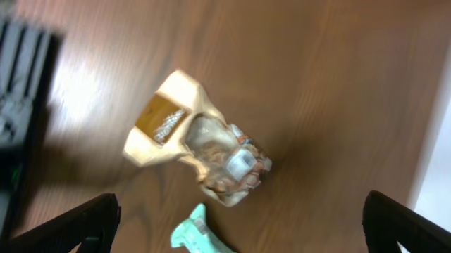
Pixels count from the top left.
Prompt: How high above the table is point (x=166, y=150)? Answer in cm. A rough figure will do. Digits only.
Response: 5

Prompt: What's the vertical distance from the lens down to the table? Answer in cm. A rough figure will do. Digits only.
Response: 38

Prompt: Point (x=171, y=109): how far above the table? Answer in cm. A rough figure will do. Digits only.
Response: 3

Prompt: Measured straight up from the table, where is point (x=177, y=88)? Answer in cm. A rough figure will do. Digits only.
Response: 2

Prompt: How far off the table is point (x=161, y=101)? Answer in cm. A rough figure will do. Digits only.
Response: 2

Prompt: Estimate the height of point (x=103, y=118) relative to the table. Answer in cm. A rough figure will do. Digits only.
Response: 0

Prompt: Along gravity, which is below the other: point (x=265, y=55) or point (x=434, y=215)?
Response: point (x=265, y=55)

